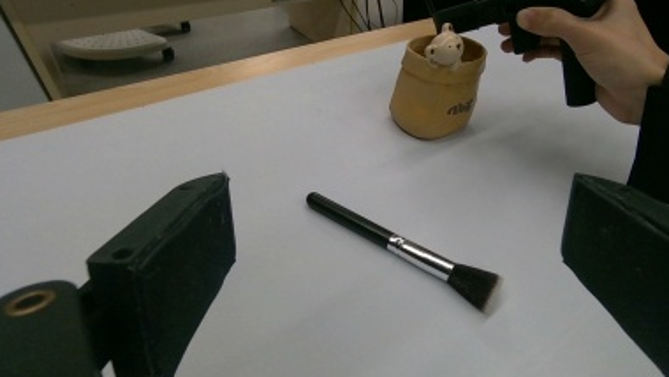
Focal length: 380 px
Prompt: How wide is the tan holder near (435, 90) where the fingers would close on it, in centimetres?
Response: About 7.4 centimetres

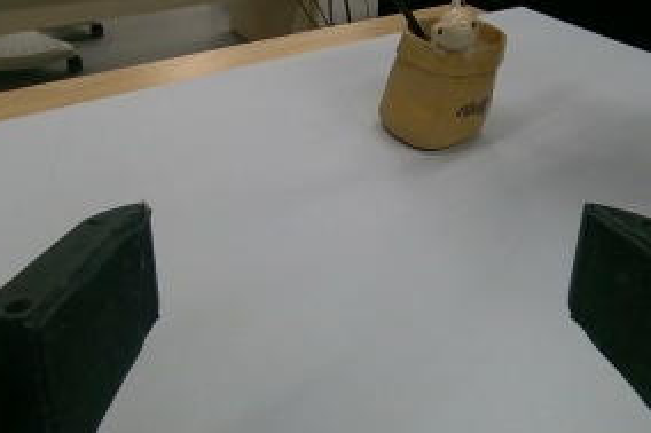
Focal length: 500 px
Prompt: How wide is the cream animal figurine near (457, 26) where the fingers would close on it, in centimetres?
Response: About 2.6 centimetres

